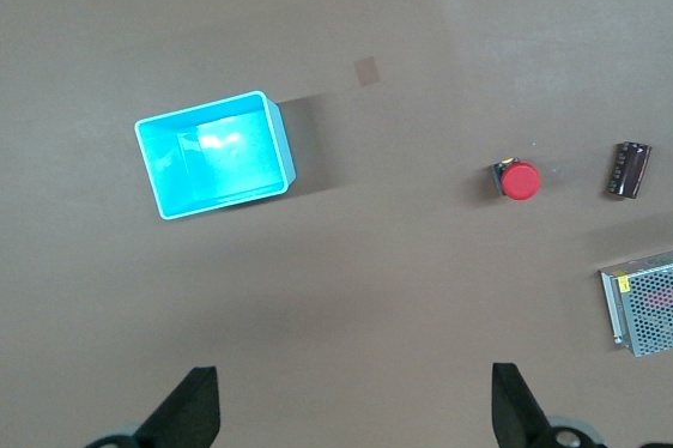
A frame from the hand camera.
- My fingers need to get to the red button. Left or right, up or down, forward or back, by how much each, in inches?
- Right by 5.7 inches, up by 2.2 inches, forward by 12.2 inches.
